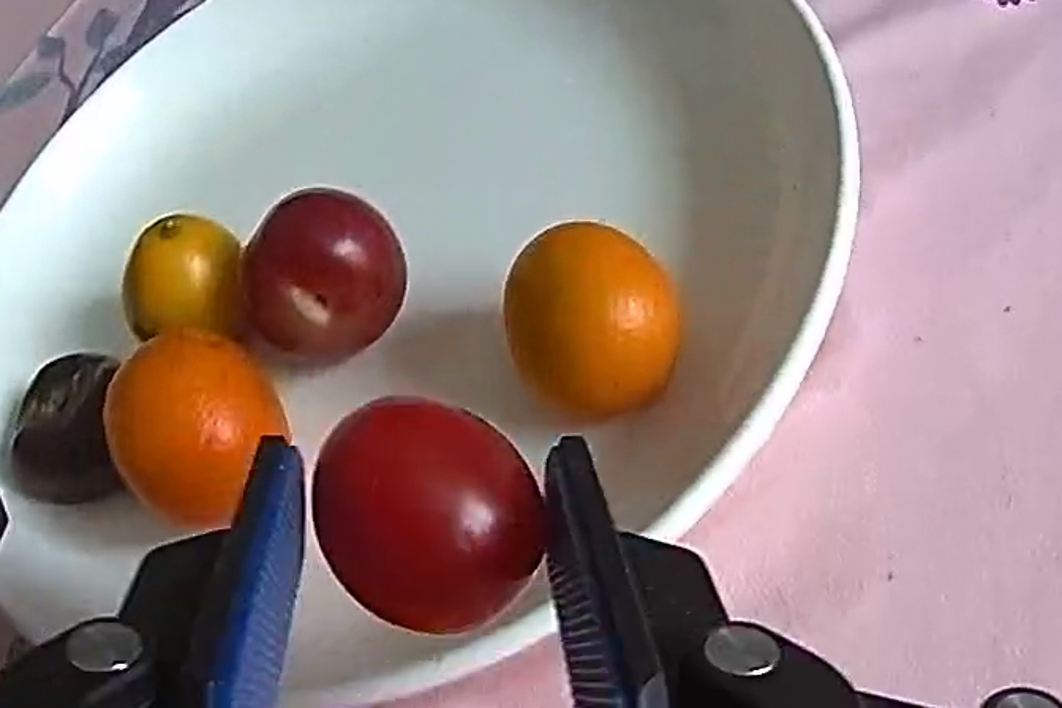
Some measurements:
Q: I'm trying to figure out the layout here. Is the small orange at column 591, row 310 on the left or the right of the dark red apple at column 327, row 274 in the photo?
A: right
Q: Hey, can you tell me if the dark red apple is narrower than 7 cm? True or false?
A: true
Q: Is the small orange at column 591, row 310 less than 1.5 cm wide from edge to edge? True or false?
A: false
